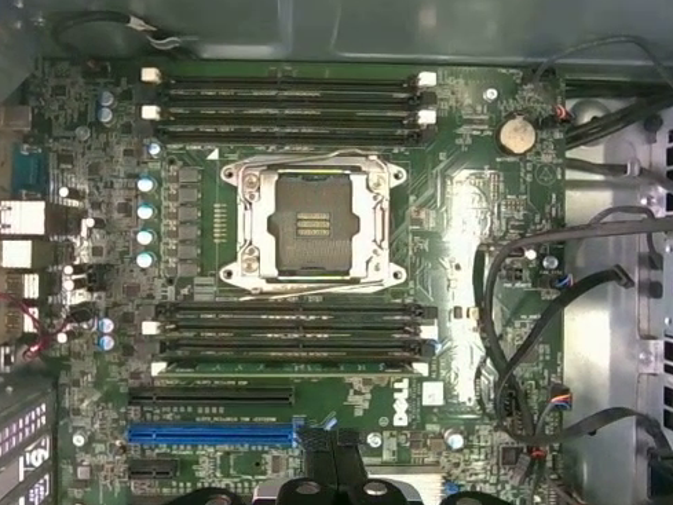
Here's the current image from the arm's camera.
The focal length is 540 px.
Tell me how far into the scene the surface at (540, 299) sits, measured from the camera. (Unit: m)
0.316 meters
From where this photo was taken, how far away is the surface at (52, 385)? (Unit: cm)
29.2 centimeters
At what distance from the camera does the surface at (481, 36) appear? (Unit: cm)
27.4 centimeters
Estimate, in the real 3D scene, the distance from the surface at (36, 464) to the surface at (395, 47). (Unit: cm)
29.1 centimeters
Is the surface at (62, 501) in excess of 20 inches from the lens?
no
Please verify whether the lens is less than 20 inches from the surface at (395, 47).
yes
